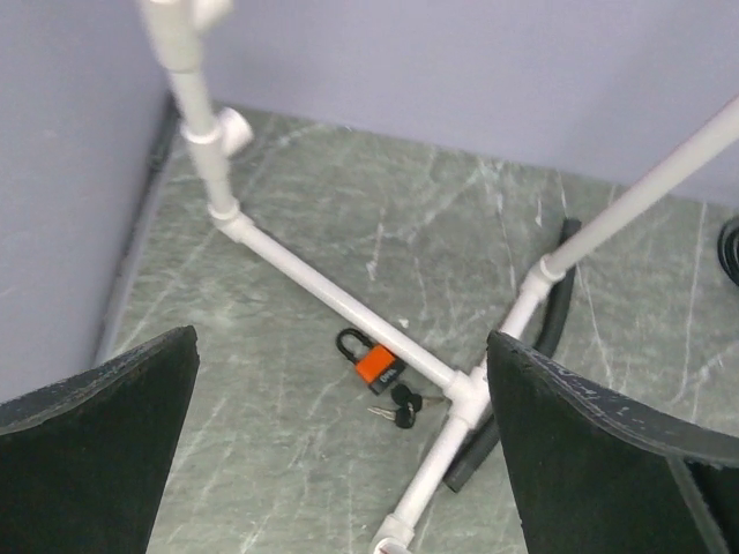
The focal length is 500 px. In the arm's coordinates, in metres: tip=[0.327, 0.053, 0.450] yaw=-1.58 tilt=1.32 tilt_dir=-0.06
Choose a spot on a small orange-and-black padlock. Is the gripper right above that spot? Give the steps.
Small orange-and-black padlock: pixel (378, 362)
Spot straight below the gripper: (289, 461)
Error right in the image ≈ 0.092 m
Error up in the image ≈ 0.106 m
Image right, in the arm's axes = (cos(yaw), sin(yaw)) = (cos(-1.58), sin(-1.58)) = (-0.009, -1.000)
Image up, in the arm's axes = (-sin(yaw), cos(yaw)) = (1.000, -0.009)
Move = error right × image right + error up × image up = 0.092 × (-0.009, -1.000) + 0.106 × (1.000, -0.009) = (0.105, -0.093) m
New position = tip + move = (0.327, 0.053) + (0.105, -0.093) = (0.432, -0.040) m
Distance to move = √(0.105² + (-0.093)²) = 0.140 m
Lined up (within 0.02 m)? 0.140 ≥ 0.02, so no
